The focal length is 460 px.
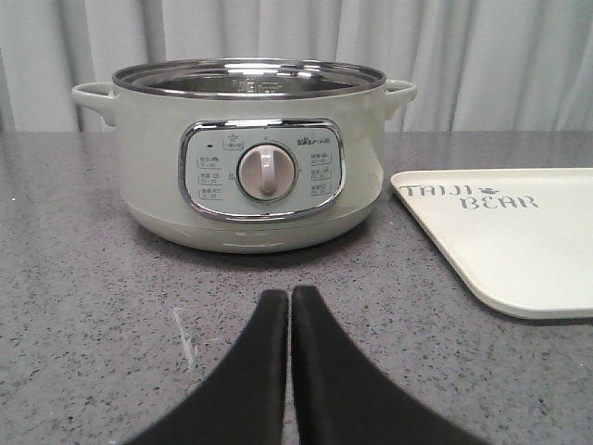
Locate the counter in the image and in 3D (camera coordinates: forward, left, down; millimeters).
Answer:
(92,306), at (316, 132, 71)

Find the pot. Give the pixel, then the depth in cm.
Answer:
(249, 168), 31.0 cm

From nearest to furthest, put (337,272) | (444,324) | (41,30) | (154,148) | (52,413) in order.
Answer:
1. (52,413)
2. (444,324)
3. (154,148)
4. (337,272)
5. (41,30)

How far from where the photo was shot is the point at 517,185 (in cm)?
52.1

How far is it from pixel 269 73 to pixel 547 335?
0.370 meters

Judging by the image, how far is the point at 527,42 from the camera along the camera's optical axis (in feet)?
2.379

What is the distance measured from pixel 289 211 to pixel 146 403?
0.153m

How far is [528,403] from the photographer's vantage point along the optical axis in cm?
24.1

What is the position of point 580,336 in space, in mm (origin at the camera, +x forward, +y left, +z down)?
(289, -186, 84)

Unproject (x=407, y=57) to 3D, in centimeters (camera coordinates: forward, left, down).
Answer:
(74.2, -19.7, -23.5)

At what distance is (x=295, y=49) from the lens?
0.725 metres

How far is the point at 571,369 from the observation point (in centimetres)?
26.3

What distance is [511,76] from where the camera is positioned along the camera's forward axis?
0.745 meters

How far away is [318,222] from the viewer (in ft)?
1.143

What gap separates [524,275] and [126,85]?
328 millimetres

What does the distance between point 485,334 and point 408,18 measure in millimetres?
570

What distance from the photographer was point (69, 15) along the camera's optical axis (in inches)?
27.75

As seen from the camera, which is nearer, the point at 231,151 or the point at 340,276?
the point at 231,151

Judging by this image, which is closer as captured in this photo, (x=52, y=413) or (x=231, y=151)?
(x=52, y=413)
